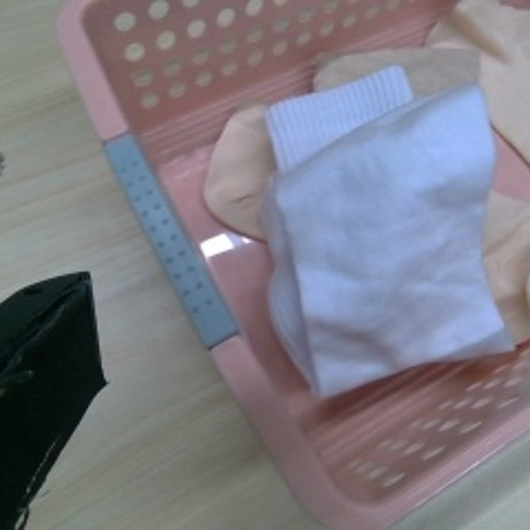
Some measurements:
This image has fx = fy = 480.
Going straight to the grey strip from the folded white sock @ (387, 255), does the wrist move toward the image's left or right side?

left

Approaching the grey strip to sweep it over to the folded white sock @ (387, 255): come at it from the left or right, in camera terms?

left

